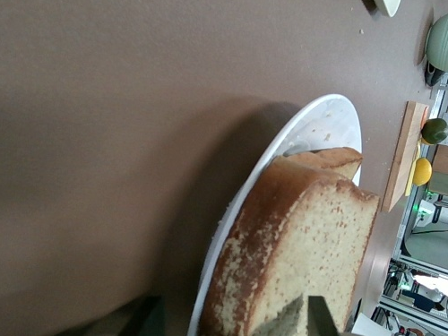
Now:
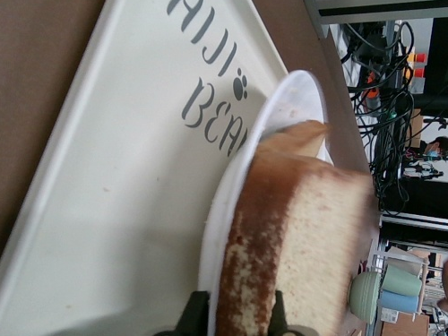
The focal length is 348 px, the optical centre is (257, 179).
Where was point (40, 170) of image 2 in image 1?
out of view
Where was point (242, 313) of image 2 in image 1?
moved
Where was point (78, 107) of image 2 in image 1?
out of view
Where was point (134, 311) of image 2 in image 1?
out of view
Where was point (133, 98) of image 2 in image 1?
out of view
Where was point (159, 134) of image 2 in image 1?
out of view
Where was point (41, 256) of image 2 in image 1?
out of view
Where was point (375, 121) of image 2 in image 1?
out of view
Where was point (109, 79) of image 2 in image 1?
out of view
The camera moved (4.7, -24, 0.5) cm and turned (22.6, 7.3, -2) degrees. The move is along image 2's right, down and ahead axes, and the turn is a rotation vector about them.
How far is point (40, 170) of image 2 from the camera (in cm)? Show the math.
Match in image 1: out of view, so can't triangulate
Depth by eye ≈ 11.3 cm
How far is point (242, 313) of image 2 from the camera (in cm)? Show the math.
Match in image 1: it moved, so can't triangulate
Depth by eye ≈ 11.9 cm
